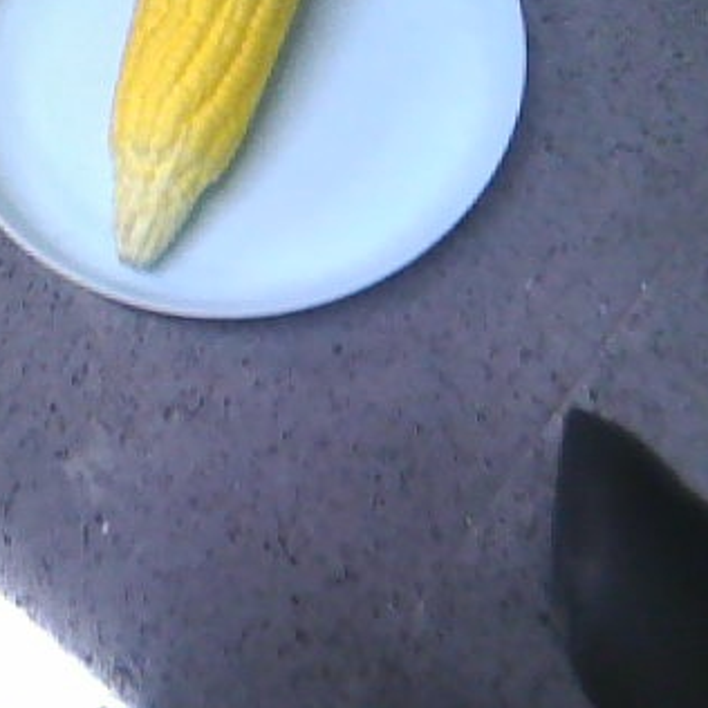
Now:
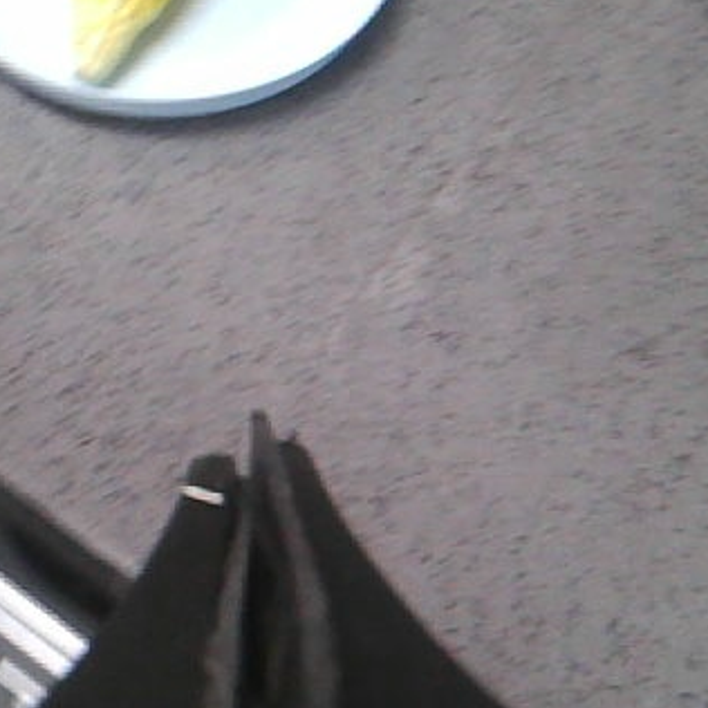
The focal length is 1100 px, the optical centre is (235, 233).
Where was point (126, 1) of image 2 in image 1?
[178, 178]
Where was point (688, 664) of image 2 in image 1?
out of view
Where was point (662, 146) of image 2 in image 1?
out of view
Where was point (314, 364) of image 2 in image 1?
[394, 655]
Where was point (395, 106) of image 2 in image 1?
[505, 287]
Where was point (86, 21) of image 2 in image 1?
[136, 193]
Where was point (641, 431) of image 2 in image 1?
out of view
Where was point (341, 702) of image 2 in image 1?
on the gripper
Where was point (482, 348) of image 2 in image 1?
hidden
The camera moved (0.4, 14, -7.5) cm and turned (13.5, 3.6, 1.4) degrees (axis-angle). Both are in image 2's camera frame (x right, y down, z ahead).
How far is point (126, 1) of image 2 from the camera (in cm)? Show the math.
Match in image 1: (178, 178)
Lens distortion: small
Without the rotation = (178, 178) rotated by (-13.5, -3.6, -1.4) degrees = (108, 442)
Shift in y = 442 - 1 = 441 px
Pixels from centre = 442 - 233 = 209 px
Depth = (focal length * move down - pixels from centre * move ahead) / shift = (1100 * 14 - 209 * (-7.5)) / 441 = (15400 - (-1567.5)) / 441 = 16967.5 / 441 = 38.5 cm
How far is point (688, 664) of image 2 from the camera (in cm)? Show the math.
Match in image 1: out of view, so can't triangulate
Estimated depth ≈ 29.7 cm
